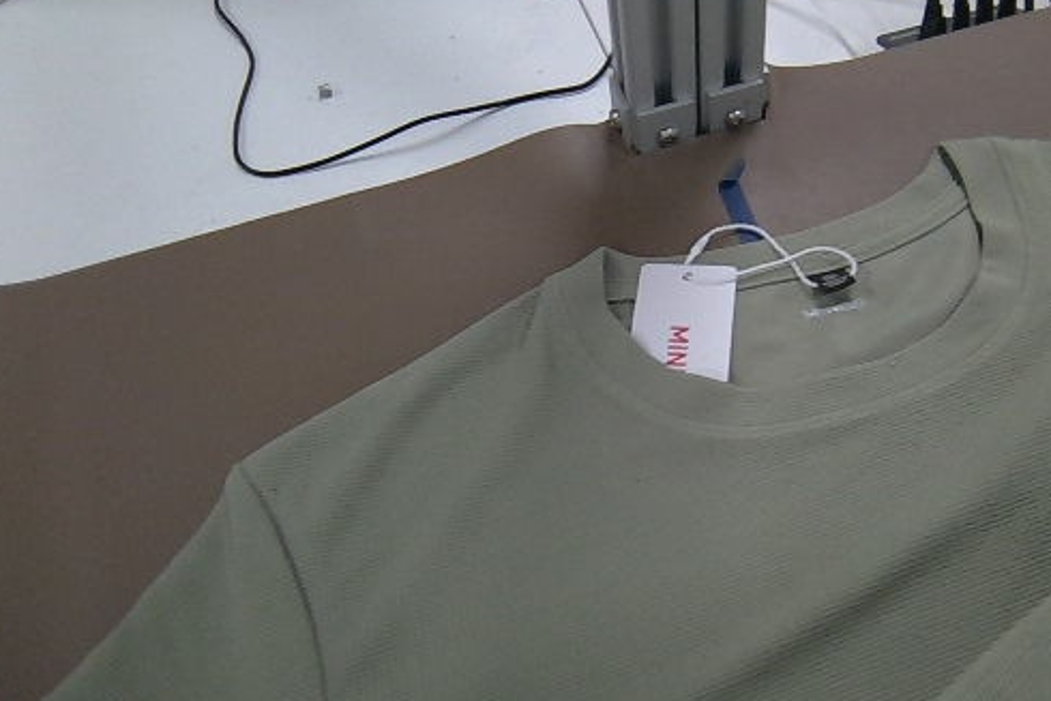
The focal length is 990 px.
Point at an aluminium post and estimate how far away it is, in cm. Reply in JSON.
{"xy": [687, 33], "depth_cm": 40.5}
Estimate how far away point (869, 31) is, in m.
0.652
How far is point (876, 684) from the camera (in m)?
0.320
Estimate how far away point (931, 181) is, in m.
0.436
